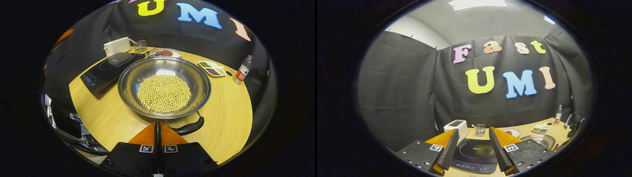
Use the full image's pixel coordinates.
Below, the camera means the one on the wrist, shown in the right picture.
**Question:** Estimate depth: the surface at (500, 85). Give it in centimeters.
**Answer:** Roughly 83.4 cm from the viewpoint.

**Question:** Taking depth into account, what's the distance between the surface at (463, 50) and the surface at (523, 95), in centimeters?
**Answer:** I'd say 110.1 cm.

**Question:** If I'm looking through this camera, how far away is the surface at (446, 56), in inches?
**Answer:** Close to 44.4 in.

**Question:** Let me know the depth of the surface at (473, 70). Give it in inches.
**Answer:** Approximately 37.0 in.

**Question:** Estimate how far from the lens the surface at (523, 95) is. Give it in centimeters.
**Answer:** It's about 75.3 cm away.

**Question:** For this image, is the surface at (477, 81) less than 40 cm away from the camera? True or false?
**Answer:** False.

